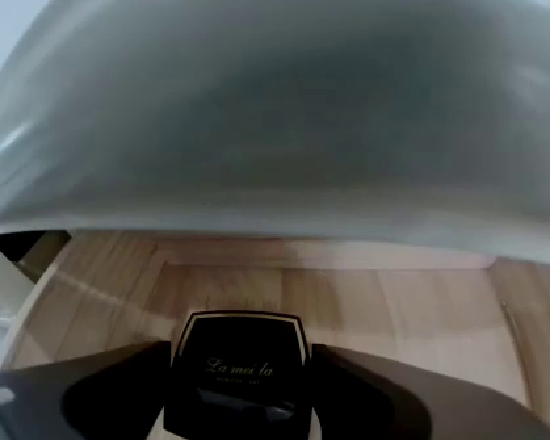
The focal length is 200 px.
- How far off is the black compact case at (238, 376) from whoever took this picture in cm? A rough figure will do. Return JSON.
- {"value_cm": 8}
- Depth to the surface at (341, 353), please. Report lengths in cm. A rough figure will do. Return JSON.
- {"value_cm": 9}
- Range to the drawer floor at (420, 317) in cm? A rough figure will do. Return JSON.
- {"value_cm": 12}
